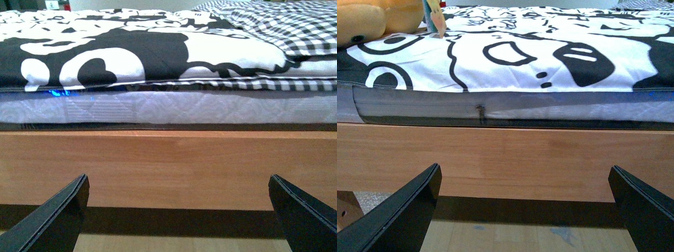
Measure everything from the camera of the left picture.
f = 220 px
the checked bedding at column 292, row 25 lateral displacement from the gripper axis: Right 23.0 cm.
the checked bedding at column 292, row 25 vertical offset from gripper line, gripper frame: Up 4.1 cm.
